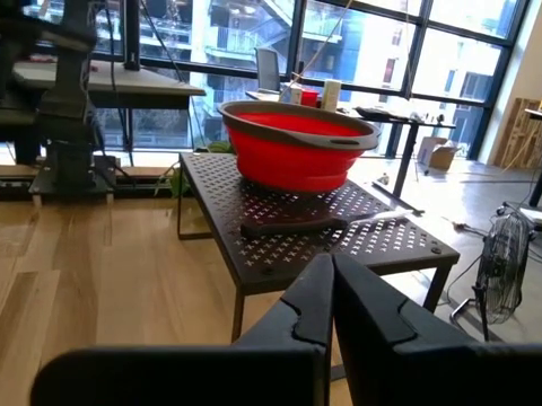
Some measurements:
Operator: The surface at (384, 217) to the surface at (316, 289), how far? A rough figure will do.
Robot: 33 cm
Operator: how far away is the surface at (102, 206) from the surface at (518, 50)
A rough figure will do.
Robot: 550 cm
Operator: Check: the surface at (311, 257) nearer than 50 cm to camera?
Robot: yes
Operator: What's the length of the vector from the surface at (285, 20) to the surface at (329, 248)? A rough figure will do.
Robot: 368 cm
